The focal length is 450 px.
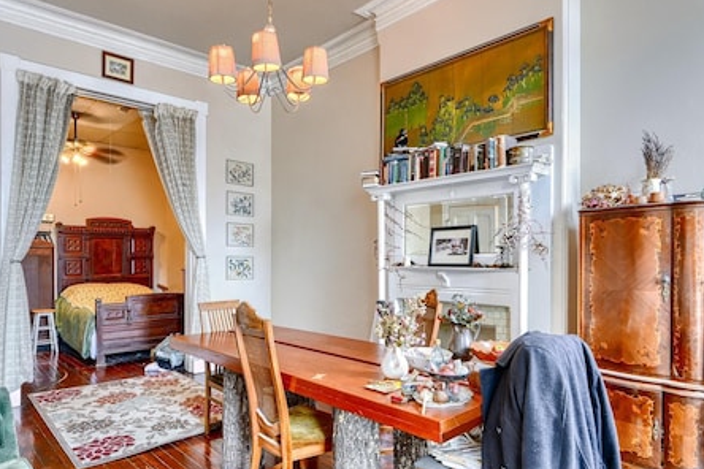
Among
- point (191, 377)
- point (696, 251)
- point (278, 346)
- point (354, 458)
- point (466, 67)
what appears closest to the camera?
point (354, 458)

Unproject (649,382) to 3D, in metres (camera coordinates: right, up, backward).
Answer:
(1.57, -0.79, -2.46)

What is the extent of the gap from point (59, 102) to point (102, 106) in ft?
6.27

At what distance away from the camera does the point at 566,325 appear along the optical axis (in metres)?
3.06

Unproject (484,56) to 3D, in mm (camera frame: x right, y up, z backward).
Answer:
(989, 1341, -3567)

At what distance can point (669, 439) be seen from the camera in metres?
2.38

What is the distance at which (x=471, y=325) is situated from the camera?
2.38 meters

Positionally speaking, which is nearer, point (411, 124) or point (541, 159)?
point (541, 159)

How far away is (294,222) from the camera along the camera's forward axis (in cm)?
543

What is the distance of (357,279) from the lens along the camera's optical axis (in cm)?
460

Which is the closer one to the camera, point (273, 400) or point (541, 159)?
point (273, 400)

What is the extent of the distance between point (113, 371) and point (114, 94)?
10.0 ft

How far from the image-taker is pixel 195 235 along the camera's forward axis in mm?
5003

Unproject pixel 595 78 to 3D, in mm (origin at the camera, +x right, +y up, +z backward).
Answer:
(1587, 1016, -3132)

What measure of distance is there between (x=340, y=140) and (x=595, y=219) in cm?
281

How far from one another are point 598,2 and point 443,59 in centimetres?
110

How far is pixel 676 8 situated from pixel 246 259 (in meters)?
4.49

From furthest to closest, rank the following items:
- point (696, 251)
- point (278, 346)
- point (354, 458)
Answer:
point (278, 346) → point (696, 251) → point (354, 458)

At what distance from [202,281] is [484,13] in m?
3.77

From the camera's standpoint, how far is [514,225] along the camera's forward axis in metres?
3.22

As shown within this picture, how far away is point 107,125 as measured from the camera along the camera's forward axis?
6774mm

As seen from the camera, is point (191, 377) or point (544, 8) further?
point (191, 377)

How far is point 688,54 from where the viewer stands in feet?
9.12
